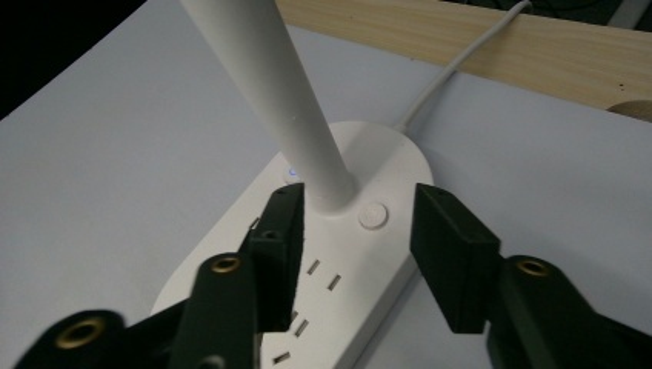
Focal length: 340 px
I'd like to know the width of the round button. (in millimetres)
14
